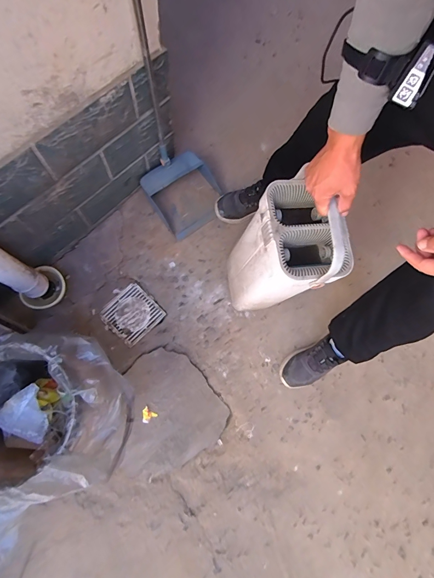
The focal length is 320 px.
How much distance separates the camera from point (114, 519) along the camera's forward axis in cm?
96.7

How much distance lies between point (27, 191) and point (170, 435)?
2.677 feet

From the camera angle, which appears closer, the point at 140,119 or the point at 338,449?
the point at 140,119

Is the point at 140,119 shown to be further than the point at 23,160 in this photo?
Yes

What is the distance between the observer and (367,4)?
36.7 cm

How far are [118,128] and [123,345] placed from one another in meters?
0.68

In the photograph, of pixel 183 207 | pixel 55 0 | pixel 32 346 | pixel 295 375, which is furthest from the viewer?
pixel 183 207

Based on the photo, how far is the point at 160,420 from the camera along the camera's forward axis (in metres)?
1.04

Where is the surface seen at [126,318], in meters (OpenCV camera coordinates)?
(-0.321, 0.104, 1.137)

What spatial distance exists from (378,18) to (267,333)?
2.822ft

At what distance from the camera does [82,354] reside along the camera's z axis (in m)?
0.76

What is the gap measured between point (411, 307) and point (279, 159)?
0.67 meters

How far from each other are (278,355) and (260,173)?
0.68 meters

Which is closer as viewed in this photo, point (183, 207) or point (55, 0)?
point (55, 0)

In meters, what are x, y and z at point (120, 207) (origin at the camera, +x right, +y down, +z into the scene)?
(-0.350, -0.297, 1.164)

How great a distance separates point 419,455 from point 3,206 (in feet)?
4.60

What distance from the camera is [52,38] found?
58.9 centimetres

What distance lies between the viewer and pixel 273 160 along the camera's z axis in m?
1.06

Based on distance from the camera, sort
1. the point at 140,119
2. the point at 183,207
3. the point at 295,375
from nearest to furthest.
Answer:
the point at 140,119 → the point at 295,375 → the point at 183,207

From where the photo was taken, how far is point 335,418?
3.458 ft

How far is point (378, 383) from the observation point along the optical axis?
1085mm

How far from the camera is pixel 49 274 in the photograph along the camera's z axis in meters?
1.05

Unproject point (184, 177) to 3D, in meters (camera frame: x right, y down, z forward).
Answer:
(-0.117, -0.409, 1.177)
